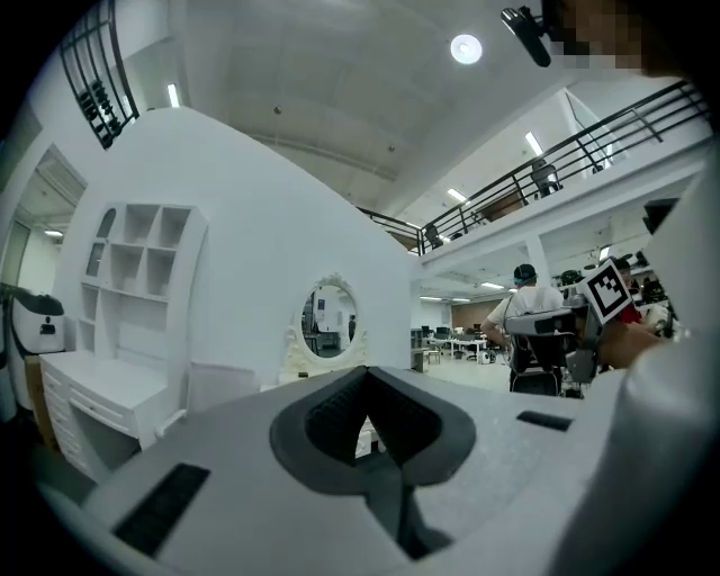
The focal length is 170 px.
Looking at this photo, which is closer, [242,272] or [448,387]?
[448,387]

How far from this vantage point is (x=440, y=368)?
4.69 meters

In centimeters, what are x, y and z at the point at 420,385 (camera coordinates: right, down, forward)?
(2.9, 5.1, 7.7)

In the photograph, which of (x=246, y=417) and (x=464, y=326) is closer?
(x=246, y=417)

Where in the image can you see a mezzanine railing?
(631, 131)

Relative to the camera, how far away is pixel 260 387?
3.077 ft

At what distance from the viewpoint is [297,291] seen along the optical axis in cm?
119.6

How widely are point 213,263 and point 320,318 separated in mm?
892

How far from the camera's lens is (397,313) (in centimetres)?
157.6

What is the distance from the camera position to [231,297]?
0.99m

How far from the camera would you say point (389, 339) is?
1479 mm

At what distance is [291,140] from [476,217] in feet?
16.46

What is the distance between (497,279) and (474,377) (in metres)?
3.04

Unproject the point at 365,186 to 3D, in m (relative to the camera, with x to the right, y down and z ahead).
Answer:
(0.038, -3.365, 5.221)

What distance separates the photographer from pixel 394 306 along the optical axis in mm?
1568

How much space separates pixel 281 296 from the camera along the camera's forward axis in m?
1.14

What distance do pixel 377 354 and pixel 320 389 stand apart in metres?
1.42

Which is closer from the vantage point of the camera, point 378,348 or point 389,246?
point 378,348
